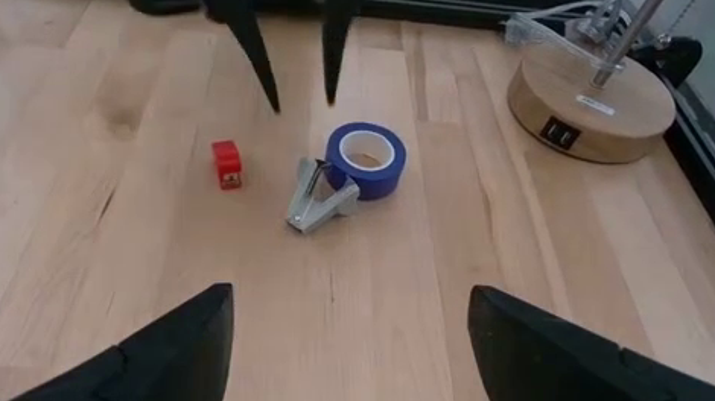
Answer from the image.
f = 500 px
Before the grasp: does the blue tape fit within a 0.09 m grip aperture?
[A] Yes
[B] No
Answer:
A
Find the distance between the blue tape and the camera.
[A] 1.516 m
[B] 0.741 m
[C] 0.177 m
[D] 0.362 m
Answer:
D
